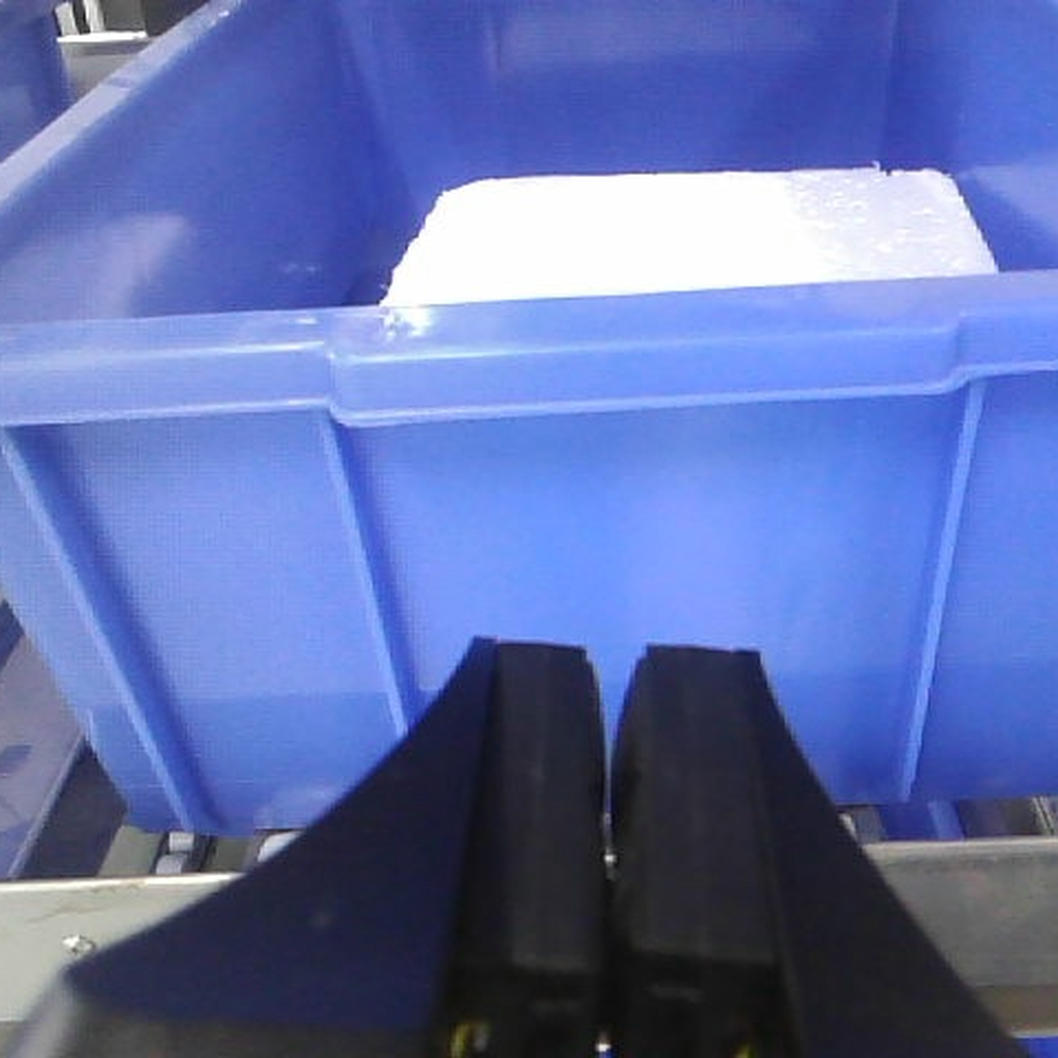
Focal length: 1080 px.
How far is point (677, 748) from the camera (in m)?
0.097
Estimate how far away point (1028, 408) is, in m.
0.237
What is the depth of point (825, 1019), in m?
0.065
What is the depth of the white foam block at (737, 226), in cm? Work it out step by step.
Real size ≈ 25.0 cm
Endpoints: (410, 244), (969, 214)
Apparent size = sqrt((969 - 410)^2 + (244 - 214)^2) = 560 px
Depth = focal length * real size / apparent size = 1080 * 25.0 / 560 = 48.2 cm
